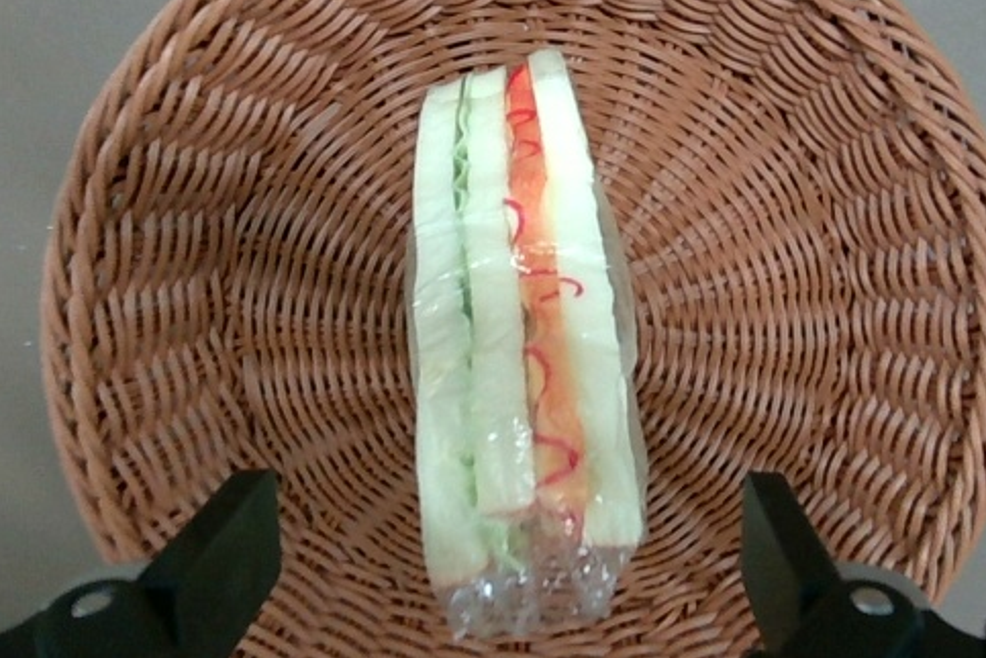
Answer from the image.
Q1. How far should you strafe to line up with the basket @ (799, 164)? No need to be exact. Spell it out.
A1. Right by nine centimetres

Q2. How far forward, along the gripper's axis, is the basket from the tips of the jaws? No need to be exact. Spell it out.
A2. Twelve centimetres

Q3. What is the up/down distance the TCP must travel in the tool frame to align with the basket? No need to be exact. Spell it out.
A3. Up by six centimetres

